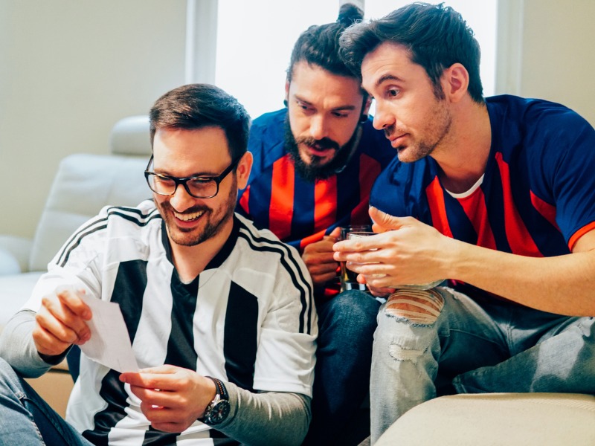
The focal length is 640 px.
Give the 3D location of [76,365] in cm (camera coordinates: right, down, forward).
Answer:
(-56, 36, 160)

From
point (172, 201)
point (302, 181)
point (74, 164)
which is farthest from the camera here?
point (74, 164)

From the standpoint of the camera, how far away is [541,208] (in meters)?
1.48

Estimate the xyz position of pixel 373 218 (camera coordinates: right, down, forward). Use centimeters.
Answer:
(17, -1, 145)

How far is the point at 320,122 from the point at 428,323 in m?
0.67

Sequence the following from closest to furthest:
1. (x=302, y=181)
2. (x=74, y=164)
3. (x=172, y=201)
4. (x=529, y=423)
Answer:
(x=529, y=423), (x=172, y=201), (x=302, y=181), (x=74, y=164)

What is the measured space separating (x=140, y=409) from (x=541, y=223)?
101cm

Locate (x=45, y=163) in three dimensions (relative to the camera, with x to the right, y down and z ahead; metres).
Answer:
(-1.26, -0.30, 3.18)

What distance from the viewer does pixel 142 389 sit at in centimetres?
117

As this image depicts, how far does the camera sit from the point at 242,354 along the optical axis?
1410 mm

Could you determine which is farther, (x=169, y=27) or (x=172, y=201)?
(x=169, y=27)

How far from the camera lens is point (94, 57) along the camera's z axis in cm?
308

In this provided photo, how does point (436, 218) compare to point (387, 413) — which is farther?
point (436, 218)

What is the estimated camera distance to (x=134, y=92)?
3051mm

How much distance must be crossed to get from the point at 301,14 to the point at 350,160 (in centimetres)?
146

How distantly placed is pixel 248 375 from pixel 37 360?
0.44 metres

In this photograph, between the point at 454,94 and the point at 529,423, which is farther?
the point at 454,94

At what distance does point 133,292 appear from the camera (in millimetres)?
1457

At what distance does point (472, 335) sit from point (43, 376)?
1.25 m

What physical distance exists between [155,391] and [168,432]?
0.14 metres

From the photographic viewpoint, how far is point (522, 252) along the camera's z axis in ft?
5.03

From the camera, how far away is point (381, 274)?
1.38m

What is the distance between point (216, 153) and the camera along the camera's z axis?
146 cm
